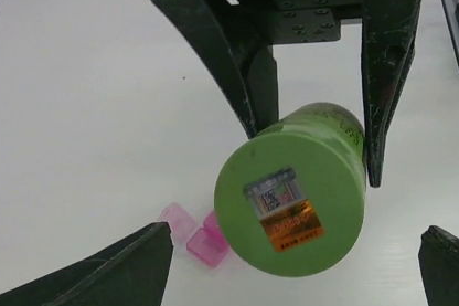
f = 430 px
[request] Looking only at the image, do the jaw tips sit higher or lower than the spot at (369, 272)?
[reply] Higher.
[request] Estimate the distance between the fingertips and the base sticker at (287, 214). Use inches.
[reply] 0.6
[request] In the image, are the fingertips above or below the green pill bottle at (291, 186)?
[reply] Below.
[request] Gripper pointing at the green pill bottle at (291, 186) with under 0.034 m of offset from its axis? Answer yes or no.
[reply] Yes.
